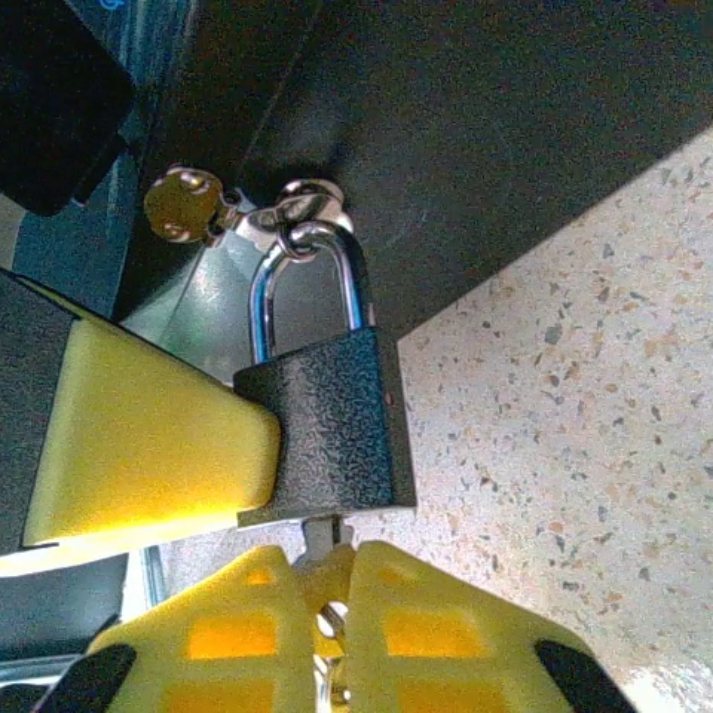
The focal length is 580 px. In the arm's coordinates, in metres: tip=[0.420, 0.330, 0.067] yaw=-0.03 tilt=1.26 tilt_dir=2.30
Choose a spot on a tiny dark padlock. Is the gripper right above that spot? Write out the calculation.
Tiny dark padlock: at (331, 392)
Spot straight below the gripper: (574, 568)
Offset right in the picture ≈ 0.006 m, after correcting for the viewing angle (in raw pixels, the point is left of the landing spot)
Offset up in the picture ≈ 0.028 m
Picture right, in the arm's axes = (cos(yaw), sin(yaw)) = (cos(-0.03), sin(-0.03)) = (1.000, -0.030)
Picture up, in the arm's axes = (-sin(yaw), cos(yaw)) = (0.030, 1.000)
Move = offset right × picture right + offset up × picture up = 0.006 × (1.000, -0.030) + 0.028 × (0.030, 1.000) = (0.007, 0.028) m
Target = tip + move = (0.420, 0.330) + (0.007, 0.028) = (0.427, 0.358) m
Length of the move = √(0.007² + 0.028²) = 0.029 m
Lined up (within 0.02 m)? 0.029 ≥ 0.02, so no
